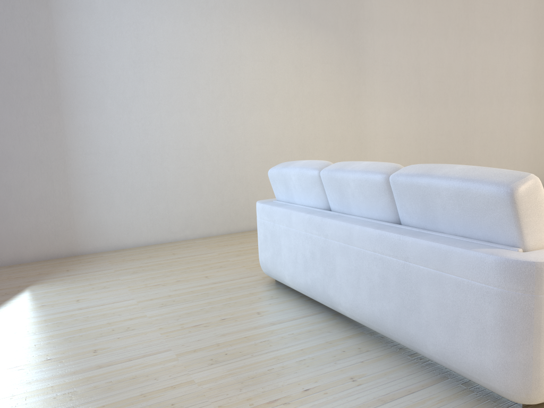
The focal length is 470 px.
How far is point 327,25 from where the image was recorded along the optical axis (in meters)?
5.45

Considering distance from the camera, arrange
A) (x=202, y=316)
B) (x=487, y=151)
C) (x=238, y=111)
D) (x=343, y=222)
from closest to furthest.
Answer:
(x=343, y=222) < (x=202, y=316) < (x=238, y=111) < (x=487, y=151)

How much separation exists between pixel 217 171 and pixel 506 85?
4688 mm

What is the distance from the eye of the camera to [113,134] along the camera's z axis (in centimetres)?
449

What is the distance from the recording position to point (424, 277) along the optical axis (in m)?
1.90

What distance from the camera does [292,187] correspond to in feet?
9.77

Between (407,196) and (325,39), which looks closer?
(407,196)

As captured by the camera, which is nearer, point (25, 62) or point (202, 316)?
point (202, 316)

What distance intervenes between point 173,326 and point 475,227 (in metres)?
1.65

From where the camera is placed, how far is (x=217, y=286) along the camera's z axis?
3296 mm

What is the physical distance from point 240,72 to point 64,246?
8.15ft

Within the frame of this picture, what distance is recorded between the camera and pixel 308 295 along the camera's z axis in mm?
2814

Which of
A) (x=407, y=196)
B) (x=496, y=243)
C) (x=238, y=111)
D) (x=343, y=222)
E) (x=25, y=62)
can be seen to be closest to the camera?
(x=496, y=243)

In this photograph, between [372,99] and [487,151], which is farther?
[487,151]

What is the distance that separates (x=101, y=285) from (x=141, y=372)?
4.96 feet

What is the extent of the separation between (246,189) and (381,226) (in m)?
3.12

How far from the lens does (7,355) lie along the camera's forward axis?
234cm

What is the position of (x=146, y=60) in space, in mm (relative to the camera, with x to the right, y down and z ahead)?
(-1212, -1387, 4564)

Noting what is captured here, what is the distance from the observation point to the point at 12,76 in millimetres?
4062

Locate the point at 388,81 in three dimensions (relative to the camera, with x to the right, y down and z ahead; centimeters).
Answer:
(147, -155, 594)

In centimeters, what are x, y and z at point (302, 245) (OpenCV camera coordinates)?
(18, 24, 275)

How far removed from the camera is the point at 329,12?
17.9 ft

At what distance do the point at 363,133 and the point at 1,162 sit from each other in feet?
12.9
